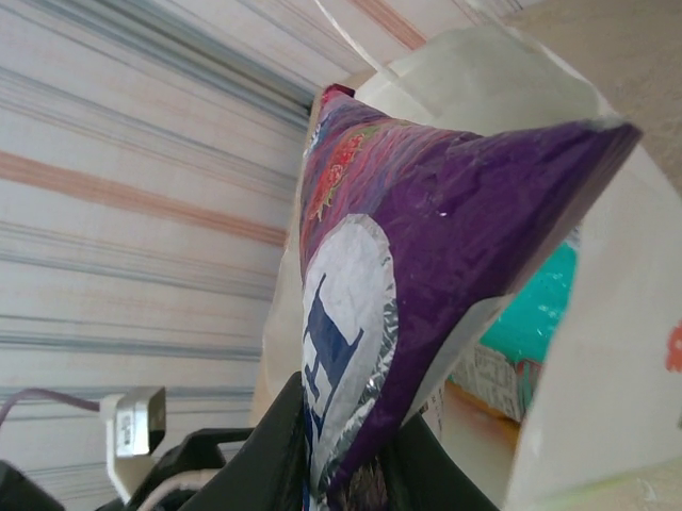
the surface at (x=622, y=45) depth value - 0.373 m.
distance between the surface at (x=622, y=45) and the surface at (x=247, y=287) - 0.632 m.
distance from camera to the surface at (x=17, y=378) - 0.564 m.
est. distance the surface at (x=220, y=145) to the surface at (x=17, y=378) - 0.452 m.
range to the surface at (x=247, y=287) - 0.772 m.
measured depth of the surface at (x=220, y=145) - 0.720 m.
